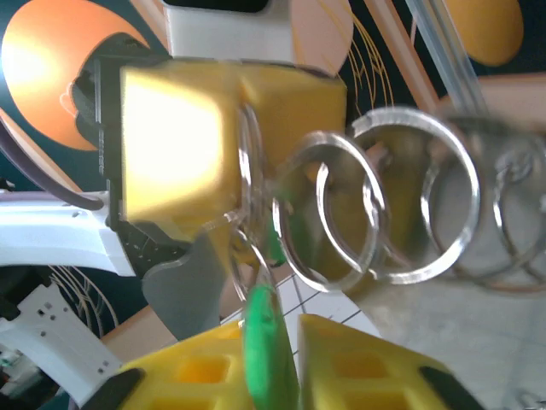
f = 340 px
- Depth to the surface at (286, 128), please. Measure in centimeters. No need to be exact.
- 6 cm
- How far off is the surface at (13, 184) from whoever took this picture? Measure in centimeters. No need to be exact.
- 65 cm
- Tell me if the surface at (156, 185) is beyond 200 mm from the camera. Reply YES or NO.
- NO
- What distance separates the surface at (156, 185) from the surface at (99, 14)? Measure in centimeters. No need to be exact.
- 67 cm
